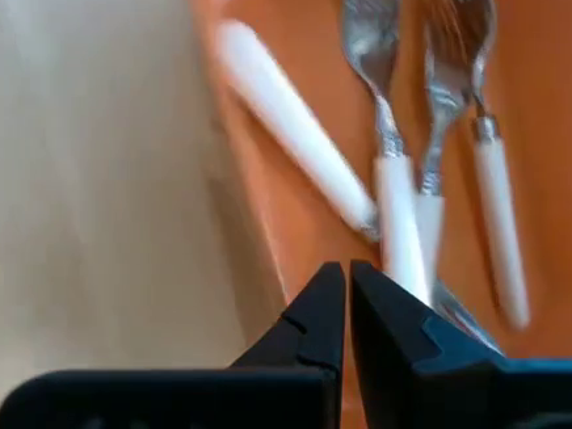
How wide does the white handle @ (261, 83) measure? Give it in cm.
1.6 centimetres
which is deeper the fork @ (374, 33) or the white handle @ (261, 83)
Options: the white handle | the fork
the fork
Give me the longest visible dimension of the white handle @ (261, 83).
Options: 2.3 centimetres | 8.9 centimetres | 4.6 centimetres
8.9 centimetres
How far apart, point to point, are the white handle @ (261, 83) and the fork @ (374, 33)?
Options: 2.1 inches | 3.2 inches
2.1 inches
